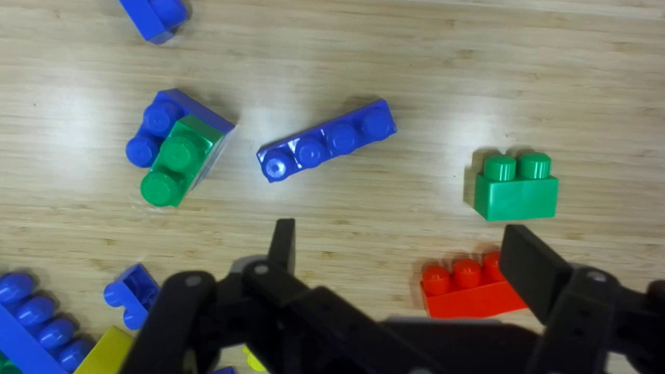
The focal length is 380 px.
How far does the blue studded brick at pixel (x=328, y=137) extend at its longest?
The estimated length of the blue studded brick at pixel (x=328, y=137) is 4.8 inches.
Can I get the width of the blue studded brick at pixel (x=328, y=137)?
Side to side, the width of the blue studded brick at pixel (x=328, y=137) is about 1.3 inches.
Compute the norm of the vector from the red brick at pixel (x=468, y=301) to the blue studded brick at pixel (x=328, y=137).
The distance separating the red brick at pixel (x=468, y=301) and the blue studded brick at pixel (x=328, y=137) is roughly 9.2 inches.
